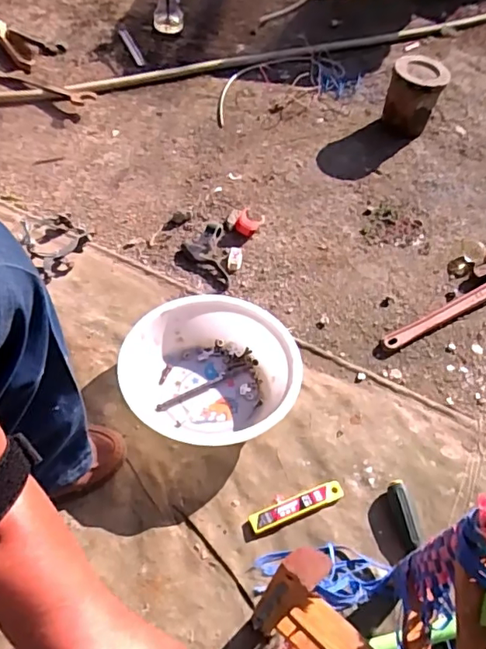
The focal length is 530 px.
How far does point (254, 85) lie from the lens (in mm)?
1311

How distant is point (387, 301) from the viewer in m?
0.943

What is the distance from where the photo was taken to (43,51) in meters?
1.398

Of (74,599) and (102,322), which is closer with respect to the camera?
(74,599)

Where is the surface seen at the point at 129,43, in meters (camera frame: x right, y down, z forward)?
(-0.297, -0.734, 1.426)

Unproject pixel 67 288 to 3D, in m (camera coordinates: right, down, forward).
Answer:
(-0.301, -0.060, 0.916)

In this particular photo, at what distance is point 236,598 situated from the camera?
63.3 cm

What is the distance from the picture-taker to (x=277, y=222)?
3.464 ft

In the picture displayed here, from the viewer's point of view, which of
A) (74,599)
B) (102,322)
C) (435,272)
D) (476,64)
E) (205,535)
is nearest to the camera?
(74,599)

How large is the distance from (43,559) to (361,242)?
34.39 inches

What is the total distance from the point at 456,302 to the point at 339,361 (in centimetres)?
24.7

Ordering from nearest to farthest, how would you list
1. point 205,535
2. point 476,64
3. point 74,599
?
1. point 74,599
2. point 205,535
3. point 476,64

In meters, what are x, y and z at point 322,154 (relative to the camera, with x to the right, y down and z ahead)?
(0.176, -0.374, 1.179)

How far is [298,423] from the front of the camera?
0.776 meters

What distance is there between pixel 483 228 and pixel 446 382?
0.384 metres

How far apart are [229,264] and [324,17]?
35.20 inches

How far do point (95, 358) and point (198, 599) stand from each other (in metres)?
0.387

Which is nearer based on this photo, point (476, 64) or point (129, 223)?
point (129, 223)

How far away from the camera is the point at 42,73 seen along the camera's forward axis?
1363 millimetres

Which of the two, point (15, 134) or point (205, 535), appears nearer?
point (205, 535)

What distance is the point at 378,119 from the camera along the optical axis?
4.071 feet

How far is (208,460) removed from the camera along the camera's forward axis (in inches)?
29.09

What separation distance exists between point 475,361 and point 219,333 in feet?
1.423
